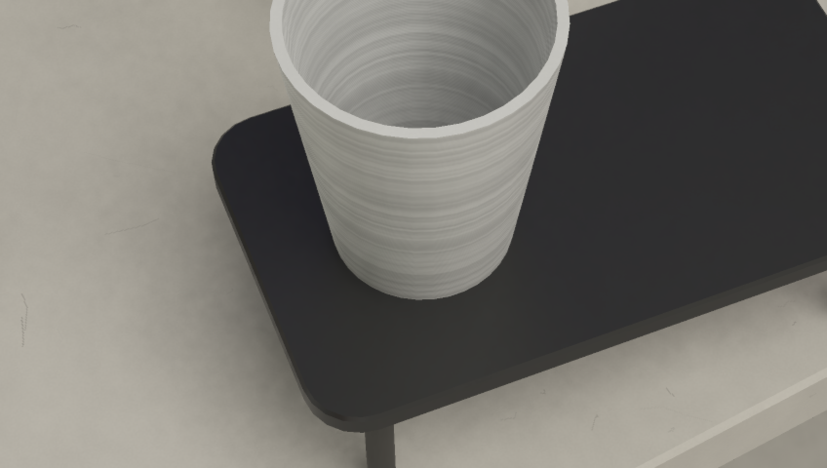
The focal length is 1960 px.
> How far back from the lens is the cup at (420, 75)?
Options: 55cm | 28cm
55cm
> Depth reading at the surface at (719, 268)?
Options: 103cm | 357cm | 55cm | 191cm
55cm
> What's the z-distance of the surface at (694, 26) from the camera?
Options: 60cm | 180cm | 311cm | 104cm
60cm
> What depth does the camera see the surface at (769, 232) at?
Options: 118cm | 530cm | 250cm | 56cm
56cm
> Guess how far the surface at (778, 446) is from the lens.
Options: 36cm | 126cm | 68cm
126cm
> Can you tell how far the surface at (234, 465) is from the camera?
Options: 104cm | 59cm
59cm
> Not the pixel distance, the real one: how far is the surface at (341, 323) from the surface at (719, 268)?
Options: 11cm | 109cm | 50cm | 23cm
11cm
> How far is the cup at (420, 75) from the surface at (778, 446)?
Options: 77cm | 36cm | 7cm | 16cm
77cm
